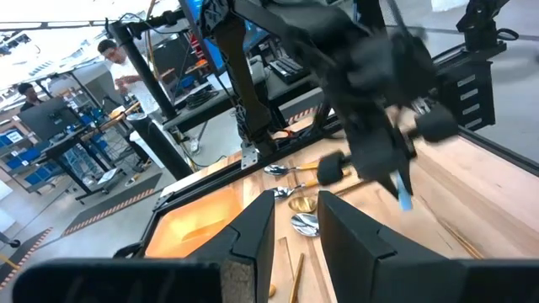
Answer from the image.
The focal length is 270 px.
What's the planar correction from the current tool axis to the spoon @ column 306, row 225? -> 4.7 cm right, then 22.0 cm down
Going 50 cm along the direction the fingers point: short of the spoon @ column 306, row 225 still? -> no
